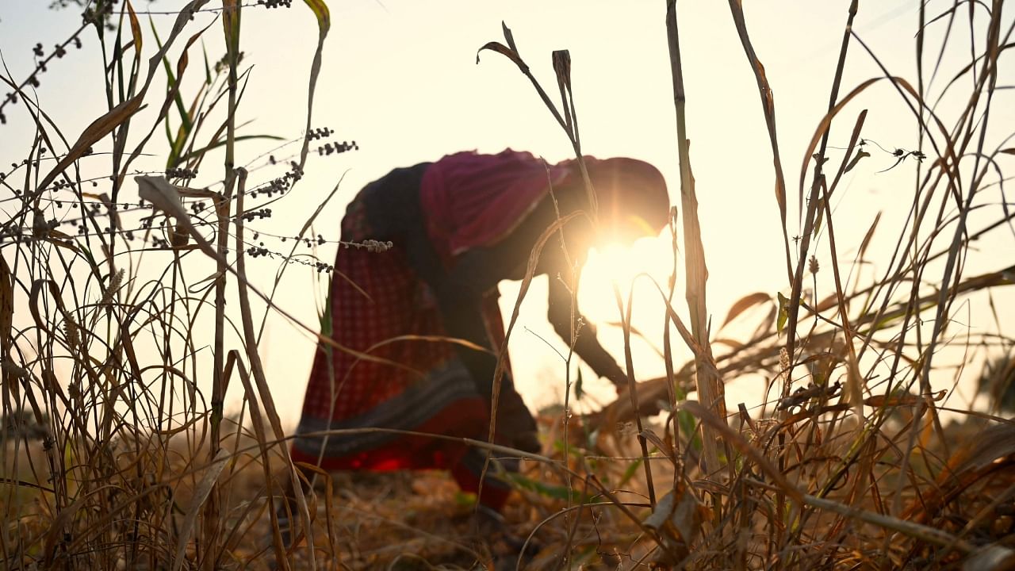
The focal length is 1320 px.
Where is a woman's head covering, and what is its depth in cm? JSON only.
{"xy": [521, 186], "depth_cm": 348.0}
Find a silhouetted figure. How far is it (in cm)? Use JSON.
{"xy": [453, 300], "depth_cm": 355.2}
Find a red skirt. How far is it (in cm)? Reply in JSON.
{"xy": [393, 380], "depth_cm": 375.1}
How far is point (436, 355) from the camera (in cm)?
375.1
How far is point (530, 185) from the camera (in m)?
3.481
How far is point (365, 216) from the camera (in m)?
3.587
